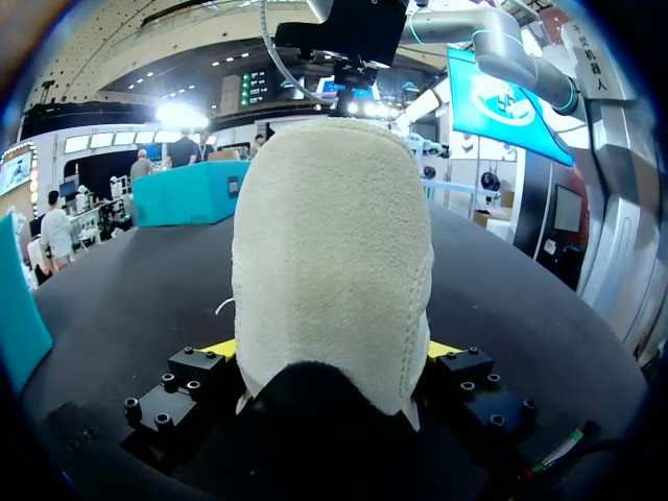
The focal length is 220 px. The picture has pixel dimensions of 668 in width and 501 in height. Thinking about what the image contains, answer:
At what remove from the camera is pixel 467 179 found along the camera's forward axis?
11.334 feet

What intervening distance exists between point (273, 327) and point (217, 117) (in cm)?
688.2

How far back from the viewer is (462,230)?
0.43 meters

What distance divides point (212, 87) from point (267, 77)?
5.209 feet

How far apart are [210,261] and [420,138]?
10.157 ft

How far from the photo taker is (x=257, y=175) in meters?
0.06

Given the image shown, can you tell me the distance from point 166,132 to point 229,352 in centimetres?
648.7

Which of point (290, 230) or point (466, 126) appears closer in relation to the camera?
point (290, 230)

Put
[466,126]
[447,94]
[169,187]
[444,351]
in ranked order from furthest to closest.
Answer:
[447,94] > [466,126] > [169,187] > [444,351]

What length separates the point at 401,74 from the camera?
12.641 ft

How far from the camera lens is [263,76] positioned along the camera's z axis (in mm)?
4245

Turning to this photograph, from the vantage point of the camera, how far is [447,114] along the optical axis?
3.81 meters

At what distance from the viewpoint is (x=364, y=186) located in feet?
0.18

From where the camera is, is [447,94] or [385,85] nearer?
[447,94]

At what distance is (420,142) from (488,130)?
5.736 ft

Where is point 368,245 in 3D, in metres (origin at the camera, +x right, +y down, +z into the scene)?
(0.010, -0.003, 0.057)

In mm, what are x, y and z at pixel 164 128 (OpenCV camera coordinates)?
(-4250, -3219, 3671)

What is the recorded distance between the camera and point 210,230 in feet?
1.29

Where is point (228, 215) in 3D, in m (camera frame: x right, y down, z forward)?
(-0.253, -0.098, 0.490)

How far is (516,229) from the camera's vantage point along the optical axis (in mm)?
1373

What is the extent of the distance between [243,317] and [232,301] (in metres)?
0.14

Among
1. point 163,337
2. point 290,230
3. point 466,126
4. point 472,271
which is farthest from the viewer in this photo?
point 466,126

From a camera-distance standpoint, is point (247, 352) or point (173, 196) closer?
point (247, 352)
